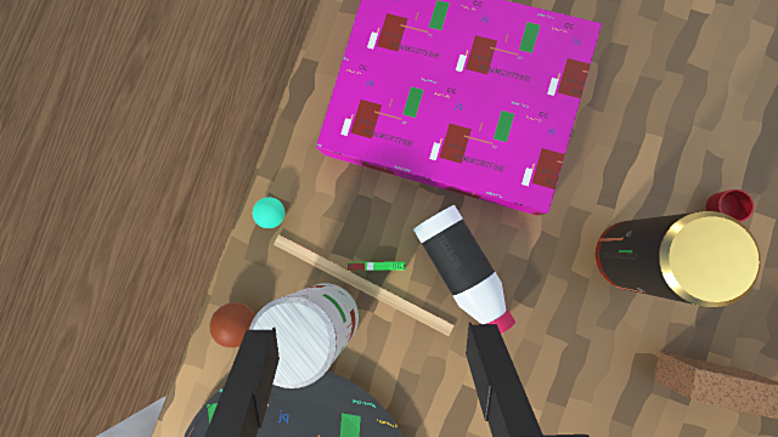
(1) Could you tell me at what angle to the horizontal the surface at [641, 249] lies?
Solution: roughly 90 degrees
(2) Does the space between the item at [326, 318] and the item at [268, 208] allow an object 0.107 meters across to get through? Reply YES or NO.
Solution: NO
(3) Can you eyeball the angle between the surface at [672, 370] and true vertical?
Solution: roughly 0 degrees
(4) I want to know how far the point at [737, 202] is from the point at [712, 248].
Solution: roughly 0.160 meters
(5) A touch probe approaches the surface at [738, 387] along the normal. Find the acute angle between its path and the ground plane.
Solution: roughly 90 degrees
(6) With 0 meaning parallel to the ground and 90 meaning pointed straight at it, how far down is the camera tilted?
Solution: roughly 84 degrees
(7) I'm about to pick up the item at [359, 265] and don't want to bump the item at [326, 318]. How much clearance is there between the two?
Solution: roughly 0.023 meters
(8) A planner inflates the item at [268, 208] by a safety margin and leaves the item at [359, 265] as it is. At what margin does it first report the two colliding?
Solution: roughly 0.081 meters
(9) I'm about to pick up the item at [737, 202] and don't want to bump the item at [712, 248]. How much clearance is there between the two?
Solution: roughly 0.050 meters
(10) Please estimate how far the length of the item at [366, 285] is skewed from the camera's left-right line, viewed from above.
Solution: roughly 27 degrees
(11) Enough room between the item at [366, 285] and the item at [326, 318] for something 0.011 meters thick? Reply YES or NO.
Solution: NO
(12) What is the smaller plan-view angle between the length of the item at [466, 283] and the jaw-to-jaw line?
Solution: roughly 60 degrees
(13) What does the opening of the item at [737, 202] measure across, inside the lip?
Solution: roughly 0.027 meters
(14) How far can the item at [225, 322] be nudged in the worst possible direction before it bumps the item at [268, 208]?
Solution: roughly 0.076 meters
